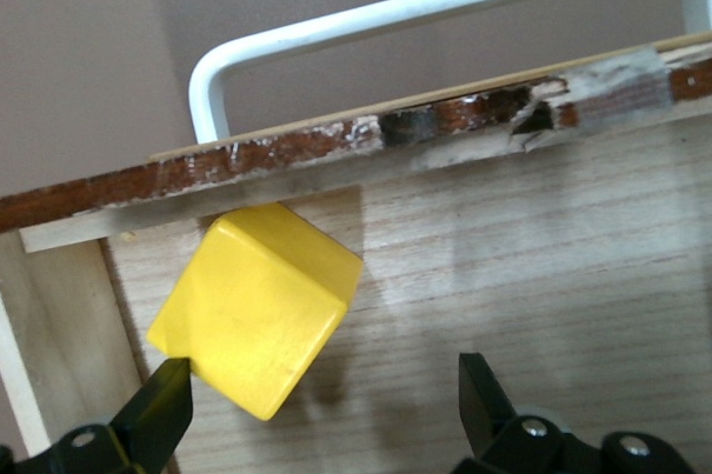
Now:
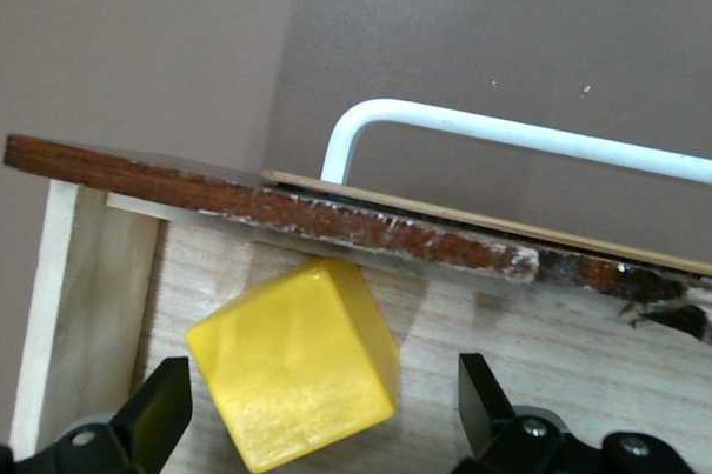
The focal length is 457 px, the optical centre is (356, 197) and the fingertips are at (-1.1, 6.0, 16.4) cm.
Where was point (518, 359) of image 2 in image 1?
[465, 229]
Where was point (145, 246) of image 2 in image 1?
[96, 276]
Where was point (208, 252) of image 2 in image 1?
[156, 257]
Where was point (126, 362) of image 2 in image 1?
[131, 384]
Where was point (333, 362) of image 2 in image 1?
[270, 293]
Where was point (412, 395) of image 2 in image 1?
[388, 304]
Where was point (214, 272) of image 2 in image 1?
[169, 272]
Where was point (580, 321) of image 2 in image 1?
[503, 171]
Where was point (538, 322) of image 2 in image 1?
[469, 189]
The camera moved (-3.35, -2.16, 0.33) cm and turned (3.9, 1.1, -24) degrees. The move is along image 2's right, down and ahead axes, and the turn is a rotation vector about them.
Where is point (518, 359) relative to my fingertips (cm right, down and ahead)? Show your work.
Match in image 1: (465, 229)
Lens distortion: small
Without the rotation = (465, 229) rotated by (-3.9, -1.1, 24) degrees = (428, 300)
Parallax in x = 428 - 518 = -90 px
Pixels from centre = 428 - 356 = 72 px
Depth = (focal length * move right - pixels from centre * move ahead) / parallax = (457 * (-3.35) - 72 * 0.33) / (-90) = (-1530.95 - 23.76) / (-90) = -1554.71 / (-90) = 17.3 cm
Right of the camera = (x - centre x) * depth / focal length = (518 - 356) * 17.3 / 457 = 6.1 cm
Down from the camera = (y - centre y) * depth / focal length = (359 - 197) * 17.3 / 457 = 6.1 cm
Offset = (right, down, depth) - fingertips = (6.1, 6.1, 17.3) - (-1.1, 6.0, 16.4) = (7.2, 0.1, 0.9) cm
Is that point where the fingertips would close? no
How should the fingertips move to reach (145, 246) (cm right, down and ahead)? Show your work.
Match in image 1: (96, 276)
Lens distortion: small
Without the rotation = (96, 276) rotated by (-3.9, -1.1, 24) degrees = (67, 191)
Parallax in x = 67 - 145 = -78 px
Pixels from centre = 67 - 356 = -289 px
Depth = (focal length * move right - pixels from centre * move ahead) / parallax = (457 * (-3.35) - (-289) * 0.33) / (-78) = (-1530.95 - (-95.37)) / (-78) = -1435.58 / (-78) = 18.4 cm
Right of the camera = (x - centre x) * depth / focal length = (145 - 356) * 18.4 / 457 = -8.5 cm
Down from the camera = (y - centre y) * depth / focal length = (246 - 197) * 18.4 / 457 = 2.0 cm
Offset = (right, down, depth) - fingertips = (-8.5, 2.0, 18.4) - (-1.1, 6.0, 16.4) = (-7.4, -4.0, 2.0) cm
Is that point where the fingertips would close? no
